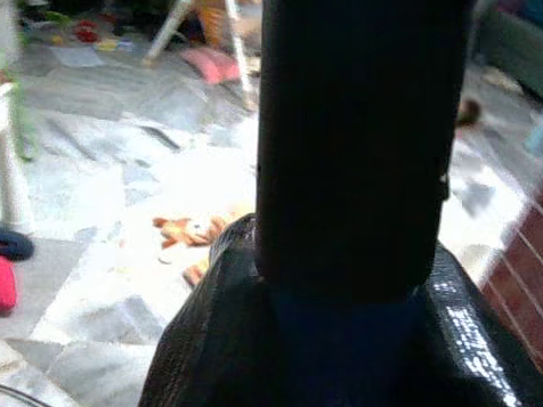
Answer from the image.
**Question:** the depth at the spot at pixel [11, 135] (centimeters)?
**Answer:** 103.2 centimeters

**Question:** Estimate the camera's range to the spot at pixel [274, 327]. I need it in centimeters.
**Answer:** 6.1 centimeters

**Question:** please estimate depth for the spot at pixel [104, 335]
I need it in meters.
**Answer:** 0.989 meters

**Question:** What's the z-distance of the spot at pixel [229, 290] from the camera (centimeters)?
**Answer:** 6.3 centimeters

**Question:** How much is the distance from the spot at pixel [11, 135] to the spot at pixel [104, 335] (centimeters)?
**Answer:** 48.5 centimeters

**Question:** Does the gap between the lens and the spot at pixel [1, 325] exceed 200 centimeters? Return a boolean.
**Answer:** false

